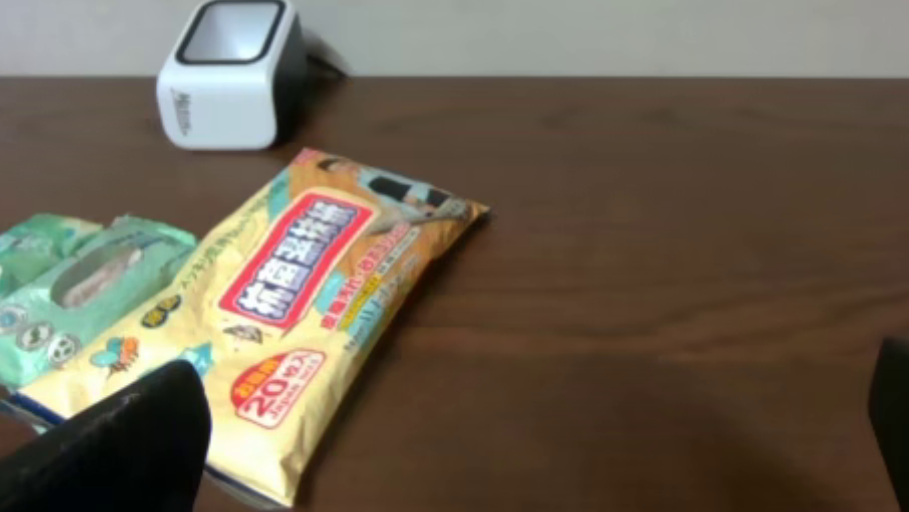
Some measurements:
Estimate depth: the packet at (19, 342).
A. 0.16 metres
B. 0.09 metres
C. 0.29 metres
C

In the left-right direction, how far is the packet at (19, 342) from the fingers?
A. left 0.23 metres
B. right 0.23 metres
A

